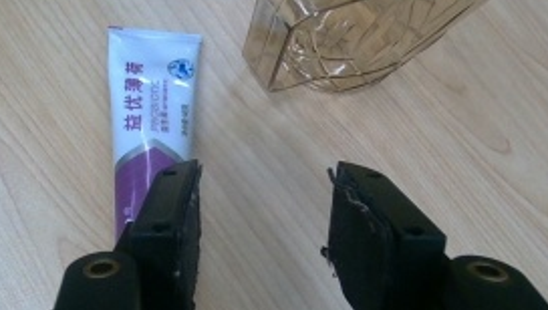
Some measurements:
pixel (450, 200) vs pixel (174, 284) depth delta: 17.1 centimetres
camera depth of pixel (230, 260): 20.5 centimetres
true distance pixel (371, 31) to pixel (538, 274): 16.6 centimetres
